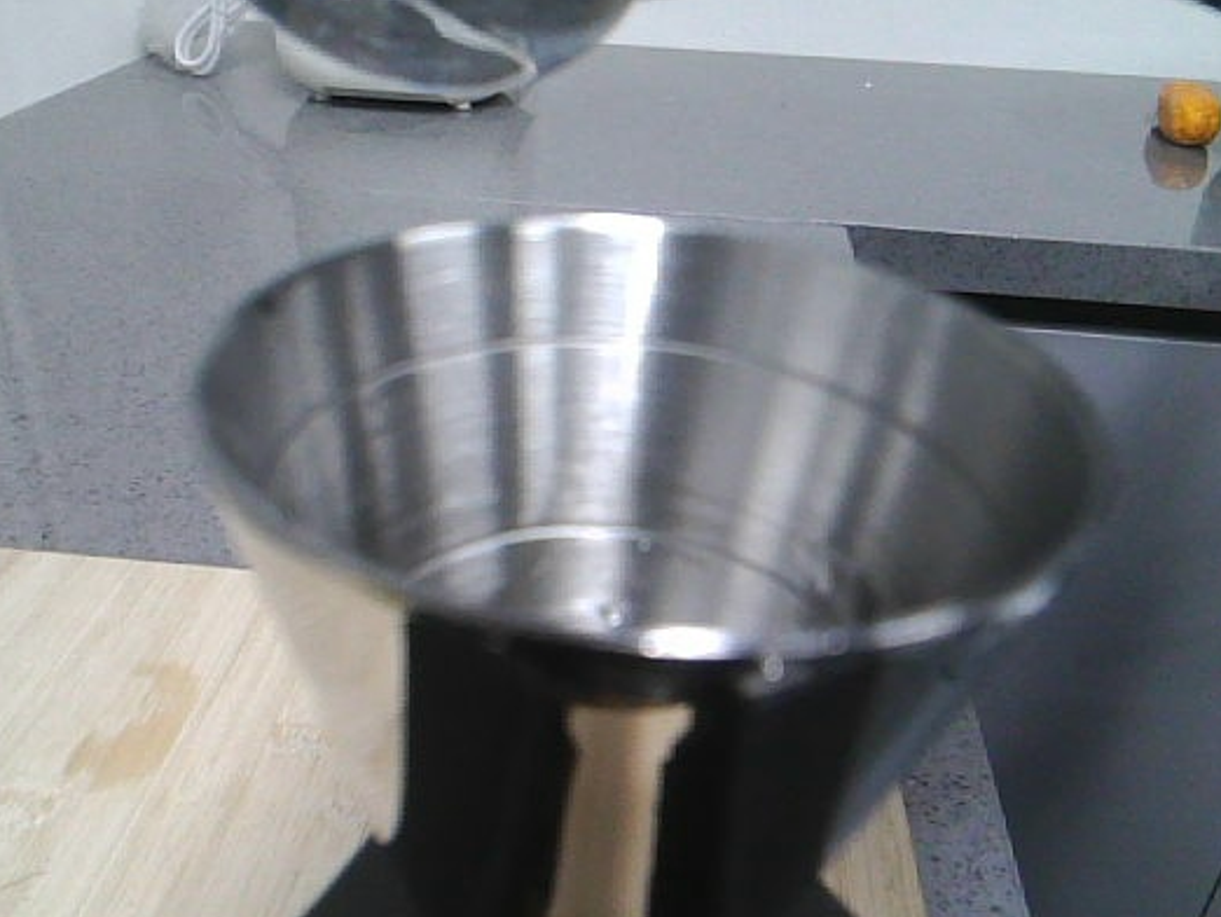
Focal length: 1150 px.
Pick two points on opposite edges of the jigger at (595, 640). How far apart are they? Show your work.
Physical size ~ 5.1 cm
Edge pixels: (206, 439), (883, 790)
Apparent size = sqrt((883 - 206)**2 + (790 - 439)**2) = 763 px
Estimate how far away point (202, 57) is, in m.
1.028
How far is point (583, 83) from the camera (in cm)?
108.2
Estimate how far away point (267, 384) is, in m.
0.095
